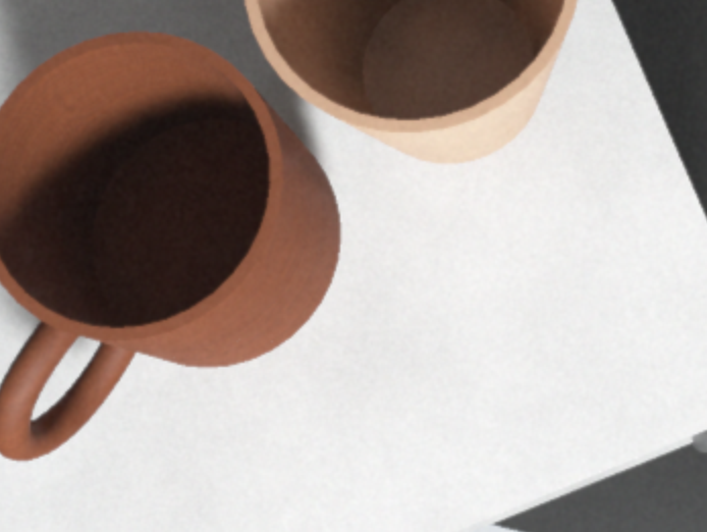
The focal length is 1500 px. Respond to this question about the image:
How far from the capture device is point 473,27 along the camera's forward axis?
0.439 metres

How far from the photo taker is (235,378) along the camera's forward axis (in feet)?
1.442

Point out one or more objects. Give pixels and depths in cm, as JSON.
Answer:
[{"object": "mug", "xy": [145, 223], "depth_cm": 44.6}]

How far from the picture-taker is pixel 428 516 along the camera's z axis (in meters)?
0.425

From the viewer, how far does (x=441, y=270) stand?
43.4 centimetres
